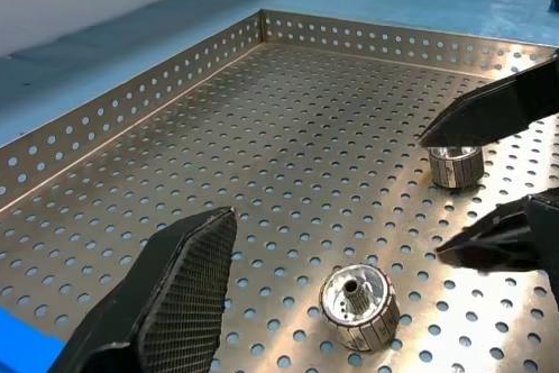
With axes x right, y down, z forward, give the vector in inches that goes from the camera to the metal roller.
0.4, 2.8, 8.4
